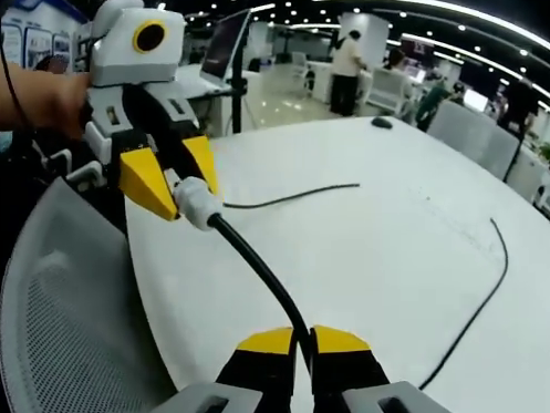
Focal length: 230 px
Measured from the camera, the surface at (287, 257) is 33.8 centimetres away.
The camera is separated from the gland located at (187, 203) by 11.6 centimetres.
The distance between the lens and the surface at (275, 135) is 70.0 centimetres.
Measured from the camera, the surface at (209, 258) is 32.9 centimetres away.
